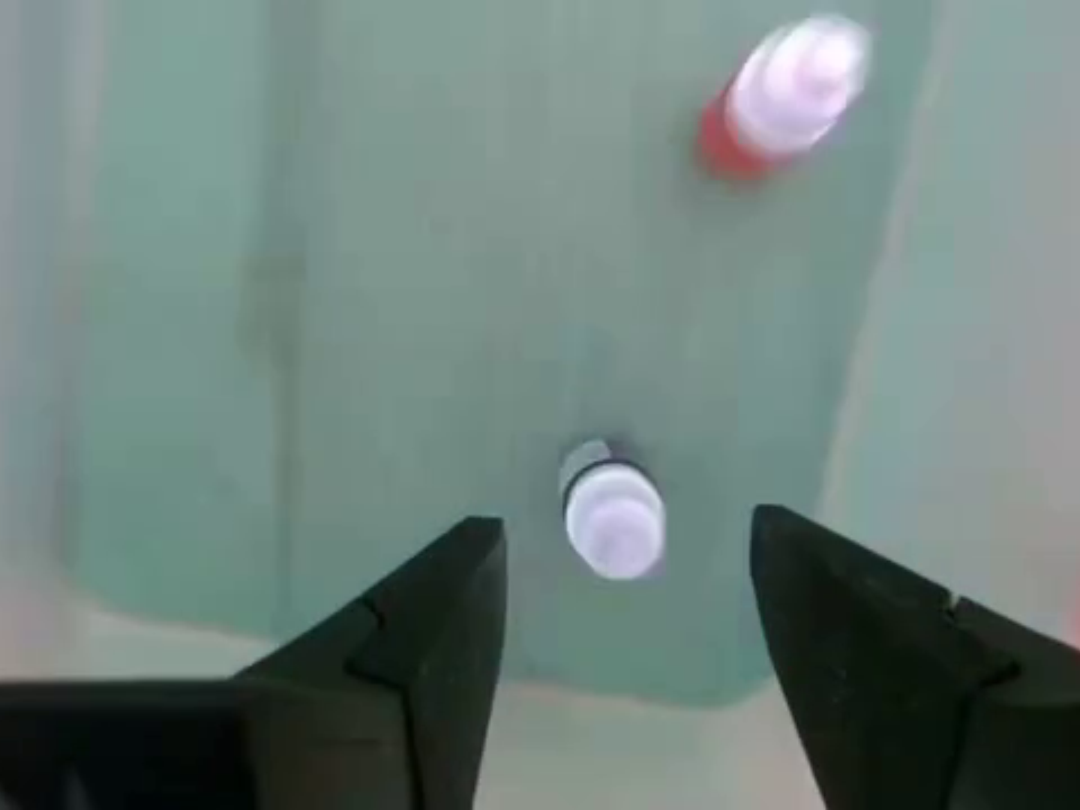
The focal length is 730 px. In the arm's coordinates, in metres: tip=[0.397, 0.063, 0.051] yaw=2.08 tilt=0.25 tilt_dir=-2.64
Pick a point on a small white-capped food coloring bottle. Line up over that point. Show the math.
Small white-capped food coloring bottle: pixel (613, 516)
Going straight down, the gripper lands at: (621, 503)
Gap right in the image ≈ -0.001 m
Gap up in the image ≈ -0.003 m
Image right, in the arm's axes = (cos(yaw), sin(yaw)) = (cos(2.08), sin(2.08)) = (-0.487, 0.873)
Image up, in the arm's axes = (-sin(yaw), cos(yaw)) = (-0.873, -0.487)
Move = gap right × image right + gap up × image up = -0.001 × (-0.487, 0.873) + (-0.003) × (-0.873, -0.487) = (0.003, 0.001) m
New position = tip + move = (0.397, 0.063) + (0.003, 0.001) = (0.400, 0.064) m
Distance to move = √(0.003² + 0.001²) = 0.003 m
Lined up to begin with (within 0.02 m)? 0.003 < 0.02, so yes
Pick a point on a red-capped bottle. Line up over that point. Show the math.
Red-capped bottle: pixel (779, 95)
Going straight down, the gripper lands at: (621, 503)
Gap right in the image ≈ 0.025 m
Gap up in the image ≈ 0.069 m
Image right, in the arm's axes = (cos(yaw), sin(yaw)) = (cos(2.08), sin(2.08)) = (-0.487, 0.873)
Image up, in the arm's axes = (-sin(yaw), cos(yaw)) = (-0.873, -0.487)
Move = gap right × image right + gap up × image up = 0.025 × (-0.487, 0.873) + 0.069 × (-0.873, -0.487) = (-0.072, -0.012) m
New position = tip + move = (0.397, 0.063) + (-0.072, -0.012) = (0.325, 0.051) m
Distance to move = √((-0.072)² + (-0.012)²) = 0.073 m
Lined up to begin with (within 0.02 m)? 0.073 ≥ 0.02, so no
